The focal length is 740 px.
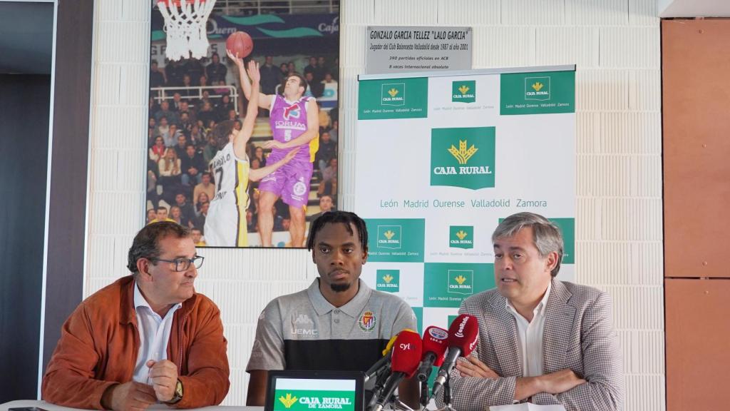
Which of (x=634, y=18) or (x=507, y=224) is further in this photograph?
(x=634, y=18)

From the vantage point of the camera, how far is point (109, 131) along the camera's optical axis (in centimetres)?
430

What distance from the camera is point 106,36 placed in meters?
4.34

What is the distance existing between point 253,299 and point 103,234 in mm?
956

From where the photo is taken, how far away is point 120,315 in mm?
2414

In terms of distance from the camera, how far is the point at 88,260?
4250 mm

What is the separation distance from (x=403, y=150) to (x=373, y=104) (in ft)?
1.01

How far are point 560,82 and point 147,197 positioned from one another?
237 centimetres

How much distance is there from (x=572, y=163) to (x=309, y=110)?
1487mm

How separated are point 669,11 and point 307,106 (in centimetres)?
210

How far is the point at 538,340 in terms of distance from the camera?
2.54m

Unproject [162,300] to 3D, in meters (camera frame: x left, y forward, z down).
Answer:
(0.68, 2.48, 0.32)

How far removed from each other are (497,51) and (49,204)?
8.94ft

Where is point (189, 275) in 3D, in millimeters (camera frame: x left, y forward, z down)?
(591, 2484, 237)

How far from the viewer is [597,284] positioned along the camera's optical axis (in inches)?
161

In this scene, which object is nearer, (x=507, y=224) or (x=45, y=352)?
(x=507, y=224)

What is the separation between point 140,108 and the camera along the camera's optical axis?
4.30m

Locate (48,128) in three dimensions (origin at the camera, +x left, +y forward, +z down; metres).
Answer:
(2.19, 5.09, -0.53)

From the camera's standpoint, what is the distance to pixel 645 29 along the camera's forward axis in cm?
418

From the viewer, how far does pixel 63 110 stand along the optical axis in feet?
14.1

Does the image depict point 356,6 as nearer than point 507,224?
No
